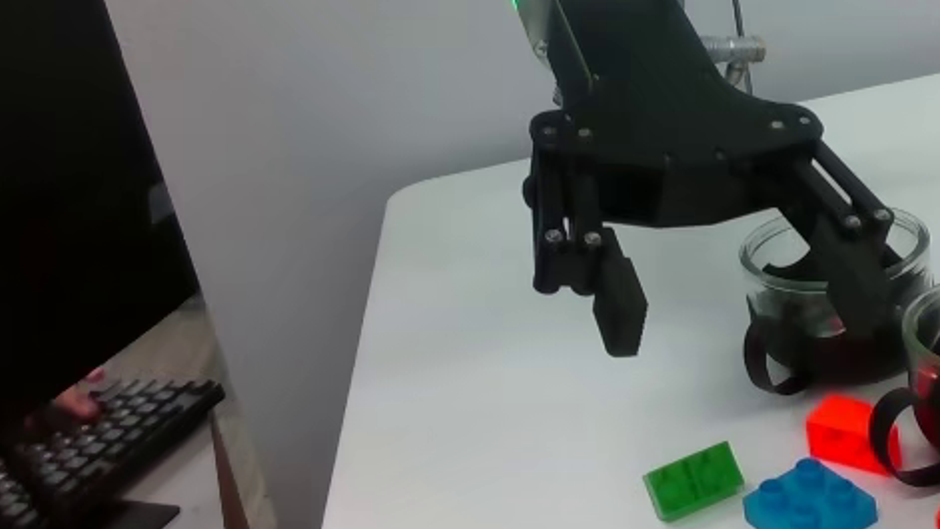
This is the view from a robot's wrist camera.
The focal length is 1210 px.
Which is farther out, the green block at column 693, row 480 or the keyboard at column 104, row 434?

The keyboard

